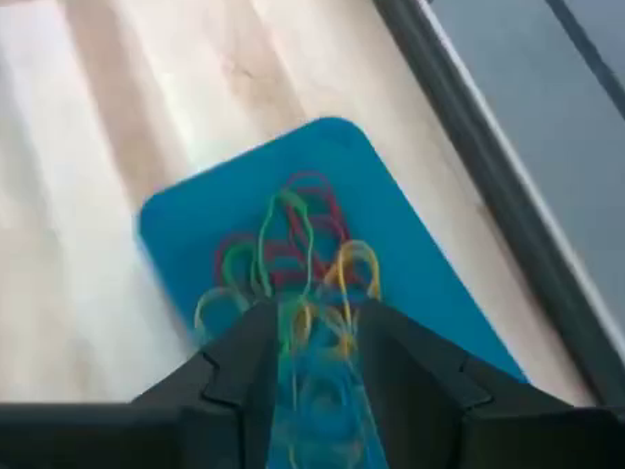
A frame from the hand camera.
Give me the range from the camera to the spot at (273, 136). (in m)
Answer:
Roughly 0.301 m
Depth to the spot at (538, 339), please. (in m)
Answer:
Roughly 0.302 m
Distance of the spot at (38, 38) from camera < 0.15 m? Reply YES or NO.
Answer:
NO
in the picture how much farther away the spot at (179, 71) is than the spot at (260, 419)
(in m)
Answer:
Roughly 0.223 m
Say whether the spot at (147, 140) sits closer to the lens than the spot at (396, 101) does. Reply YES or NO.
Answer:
YES
